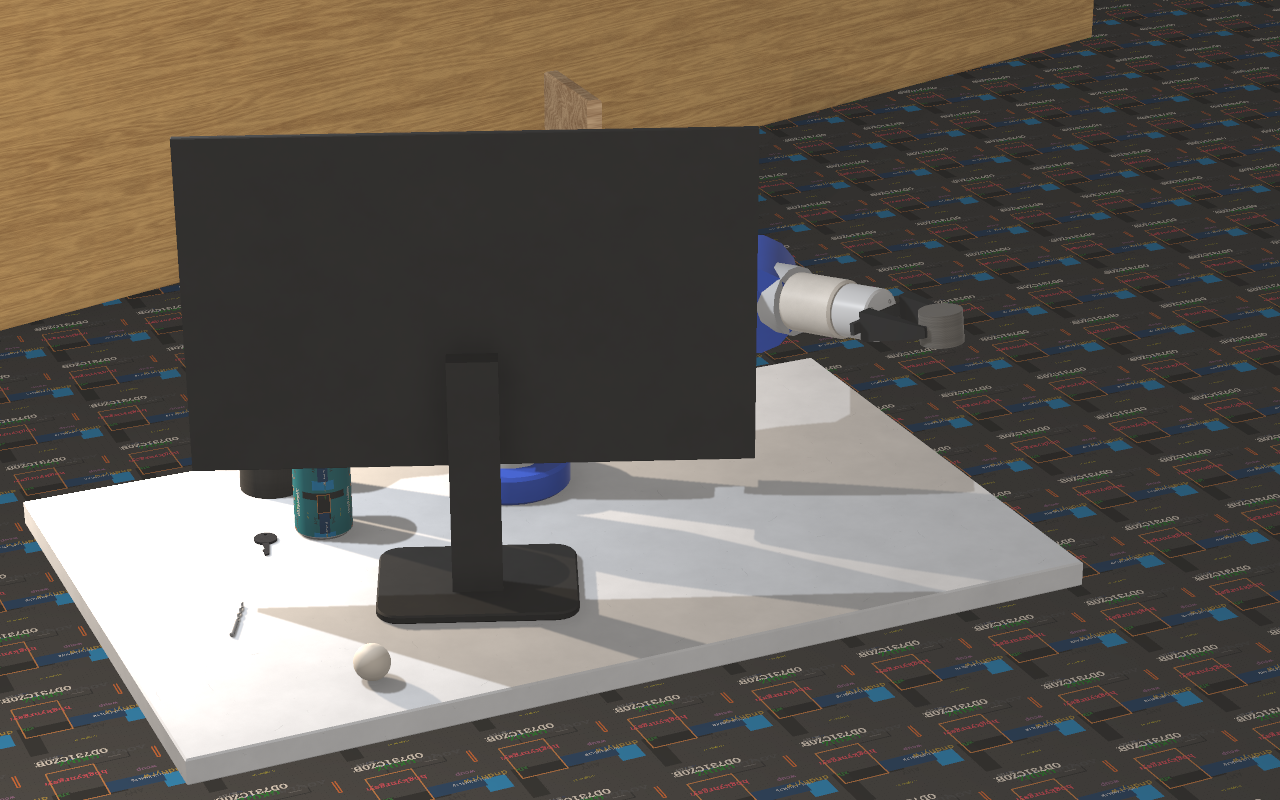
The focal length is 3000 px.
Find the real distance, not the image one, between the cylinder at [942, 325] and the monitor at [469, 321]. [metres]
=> 0.58 meters.
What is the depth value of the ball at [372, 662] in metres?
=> 3.08 meters.
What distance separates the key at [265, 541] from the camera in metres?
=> 3.40 meters.
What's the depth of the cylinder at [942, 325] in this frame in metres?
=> 3.41 meters.
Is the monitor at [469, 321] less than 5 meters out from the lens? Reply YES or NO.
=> YES.
